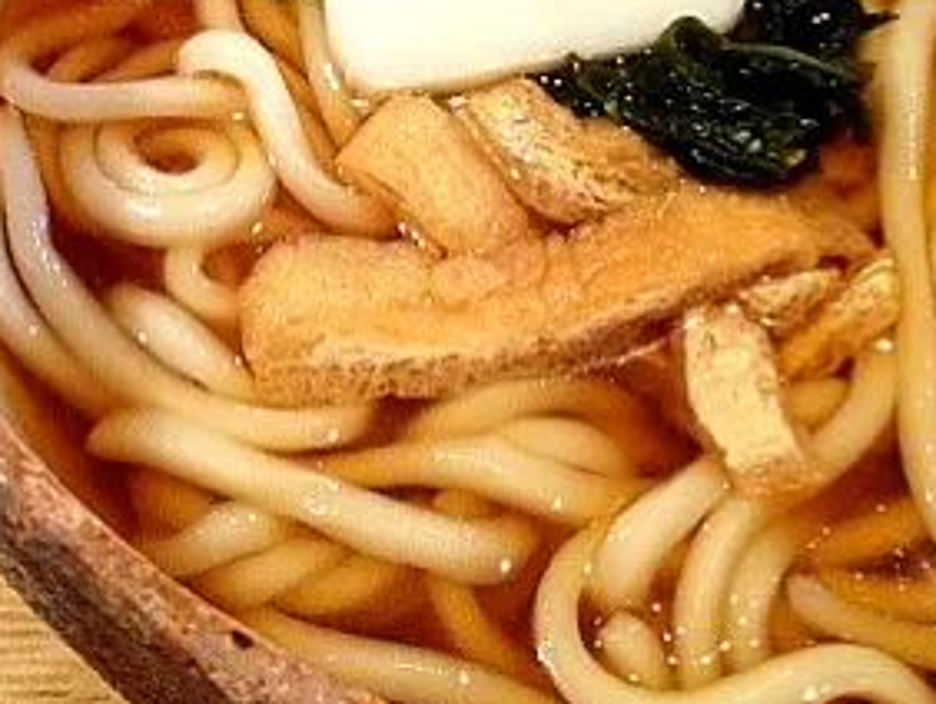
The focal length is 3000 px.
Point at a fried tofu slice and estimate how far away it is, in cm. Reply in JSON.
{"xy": [516, 293], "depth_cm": 38.8}
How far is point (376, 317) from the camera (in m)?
0.39
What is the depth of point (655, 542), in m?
0.38
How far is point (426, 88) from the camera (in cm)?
40.7
